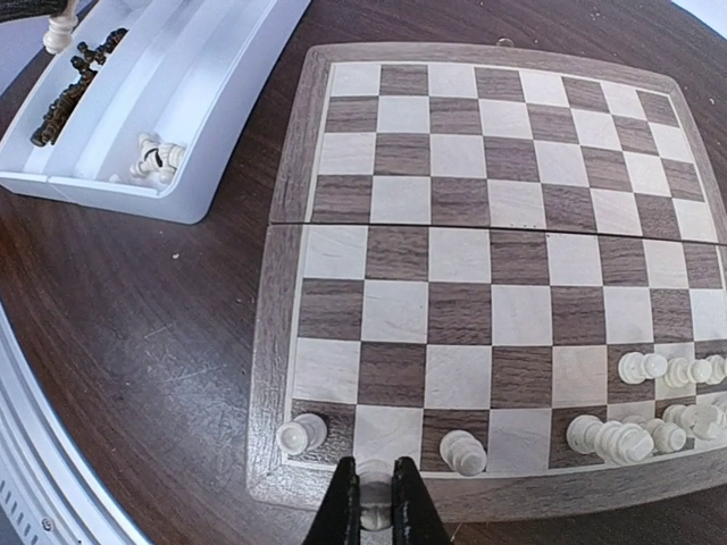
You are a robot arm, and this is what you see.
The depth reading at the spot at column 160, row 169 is 9 in.
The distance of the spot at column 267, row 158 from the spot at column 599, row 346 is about 9 in.
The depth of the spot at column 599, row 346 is 6 in.
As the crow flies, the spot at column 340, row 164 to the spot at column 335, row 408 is 5 in.
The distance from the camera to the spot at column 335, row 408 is 7 in.
